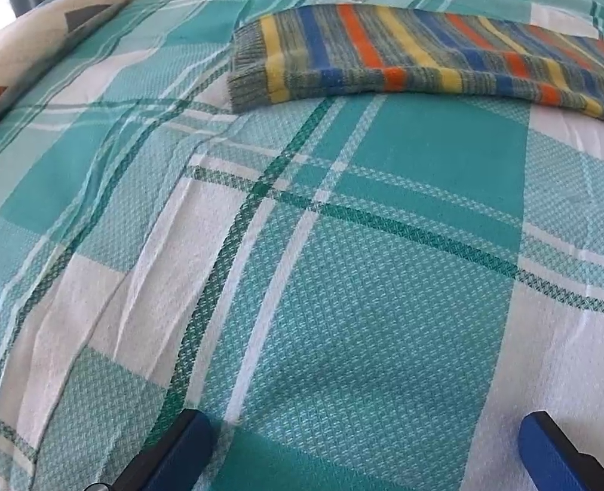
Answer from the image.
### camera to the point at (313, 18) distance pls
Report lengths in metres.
0.212 m.

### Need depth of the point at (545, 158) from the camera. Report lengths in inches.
5.5 in.

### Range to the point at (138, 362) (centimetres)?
10.7 cm.

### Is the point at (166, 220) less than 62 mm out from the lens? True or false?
False.

